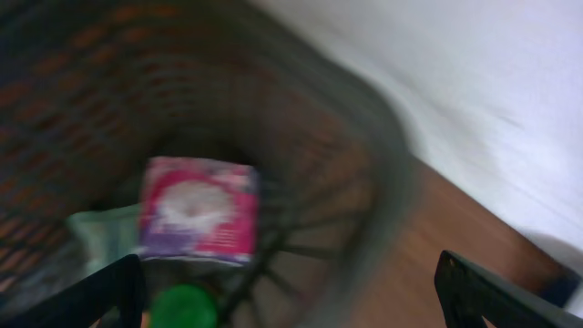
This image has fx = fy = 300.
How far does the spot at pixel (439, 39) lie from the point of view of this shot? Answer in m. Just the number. 0.335
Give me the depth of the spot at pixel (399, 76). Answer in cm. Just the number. 41.6
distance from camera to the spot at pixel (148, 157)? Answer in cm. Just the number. 41.6
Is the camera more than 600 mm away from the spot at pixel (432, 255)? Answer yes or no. No
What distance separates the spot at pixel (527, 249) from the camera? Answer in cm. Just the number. 49.0
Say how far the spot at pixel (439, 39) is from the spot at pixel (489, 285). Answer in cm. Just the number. 33.7
